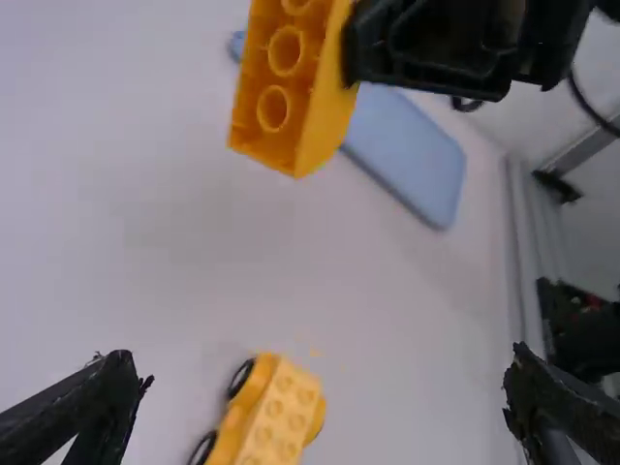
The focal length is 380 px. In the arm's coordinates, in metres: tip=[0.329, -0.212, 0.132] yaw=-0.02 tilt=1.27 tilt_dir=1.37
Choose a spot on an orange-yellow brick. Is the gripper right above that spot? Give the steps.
Orange-yellow brick: pixel (294, 104)
Where the gripper would land: below the image
Gap right in the image ≈ -0.026 m
Gap up in the image ≈ 0.059 m
Image right, in the arm's axes = (cos(yaw), sin(yaw)) = (cos(-0.02), sin(-0.02)) = (1.000, -0.020)
Image up, in the arm's axes = (-sin(yaw), cos(yaw)) = (0.020, 1.000)
Move = gap right * image right + gap up * image up = -0.026 * (1.000, -0.020) + 0.059 * (0.020, 1.000) = (-0.025, 0.060) m
Target = tip + move = (0.329, -0.212) + (-0.025, 0.060) = (0.304, -0.152) m
Length of the move = sqrt((-0.025)^2 + 0.060^2) = 0.065 m
Lined up (within 0.02 m)? 0.065 >= 0.02, so no
